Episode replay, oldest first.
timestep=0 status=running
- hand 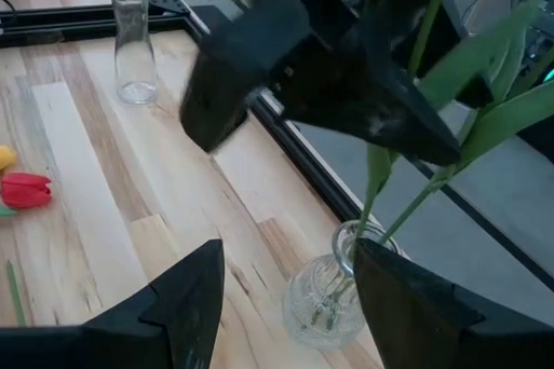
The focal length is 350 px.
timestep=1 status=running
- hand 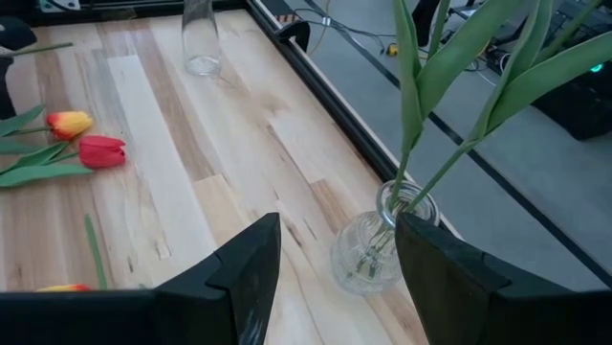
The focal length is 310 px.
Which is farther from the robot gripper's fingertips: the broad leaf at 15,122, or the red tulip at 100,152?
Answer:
broad leaf
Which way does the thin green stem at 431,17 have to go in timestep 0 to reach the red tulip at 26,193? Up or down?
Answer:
down
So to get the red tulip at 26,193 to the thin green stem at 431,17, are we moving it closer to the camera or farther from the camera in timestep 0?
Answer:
closer
